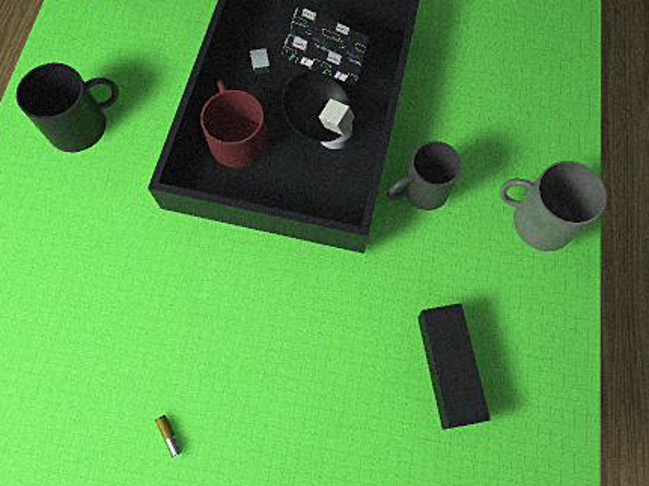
The bowl located at (310, 104) lies at roughly 93 cm from the camera.
In this image, the depth of the block located at (452, 366) is roughly 80 cm.
Measured in 3D, the distance from the mug located at (57, 95) to pixel (393, 65) is 52 cm.
The actual distance between pixel (268, 2) and the bowl located at (310, 104) is close to 23 cm.
The estimated depth of the mug located at (57, 95) from the camera is 95 cm.
The image puts pixel (393, 65) at a depth of 100 cm.
